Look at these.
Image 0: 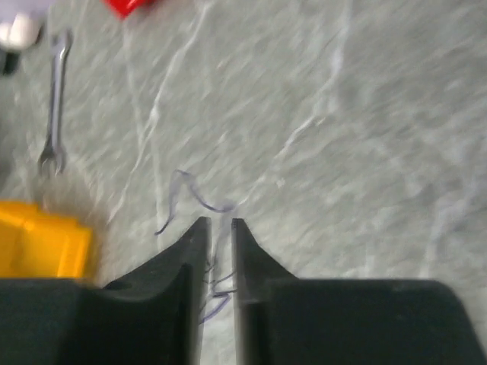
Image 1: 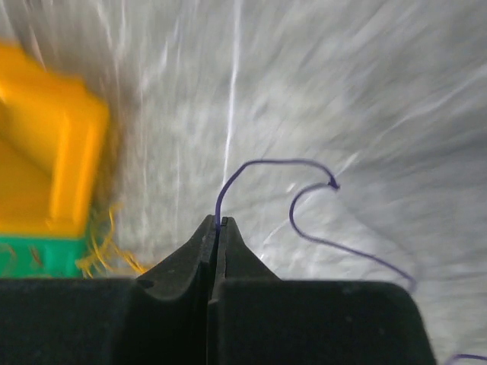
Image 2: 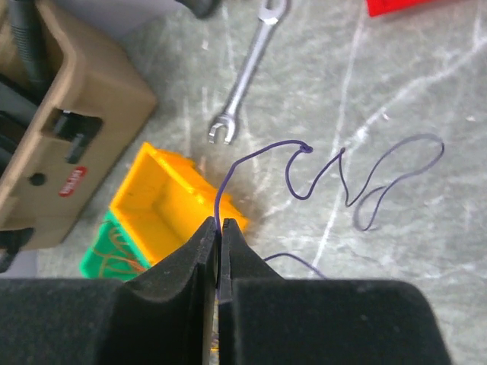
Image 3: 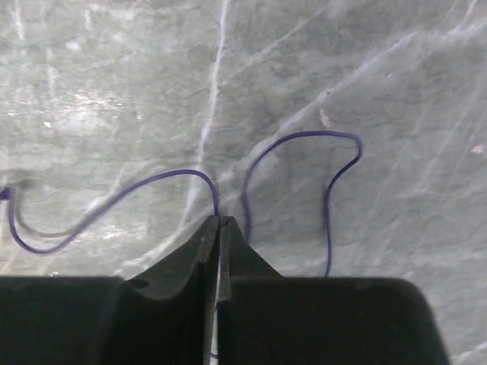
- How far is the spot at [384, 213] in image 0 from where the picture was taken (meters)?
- 0.299m
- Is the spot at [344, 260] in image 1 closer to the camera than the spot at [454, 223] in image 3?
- No
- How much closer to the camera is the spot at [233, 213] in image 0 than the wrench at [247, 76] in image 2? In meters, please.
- 0.111m
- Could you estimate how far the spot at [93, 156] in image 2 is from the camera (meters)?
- 0.561m
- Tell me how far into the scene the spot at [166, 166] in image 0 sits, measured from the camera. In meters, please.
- 0.400m
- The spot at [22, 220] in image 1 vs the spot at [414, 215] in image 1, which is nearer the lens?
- The spot at [414, 215] in image 1
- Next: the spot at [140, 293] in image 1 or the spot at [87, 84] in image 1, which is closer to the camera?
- The spot at [140, 293] in image 1
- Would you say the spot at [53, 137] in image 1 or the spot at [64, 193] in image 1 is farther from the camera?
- The spot at [53, 137] in image 1
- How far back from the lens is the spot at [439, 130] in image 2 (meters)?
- 0.337m
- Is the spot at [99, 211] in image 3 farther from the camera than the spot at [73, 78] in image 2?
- No
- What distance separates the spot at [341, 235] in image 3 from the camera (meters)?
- 0.163m
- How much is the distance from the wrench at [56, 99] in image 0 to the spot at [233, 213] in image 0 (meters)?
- 0.338m
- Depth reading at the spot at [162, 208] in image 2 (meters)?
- 0.537m
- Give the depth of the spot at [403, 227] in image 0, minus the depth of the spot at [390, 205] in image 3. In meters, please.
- 0.130m
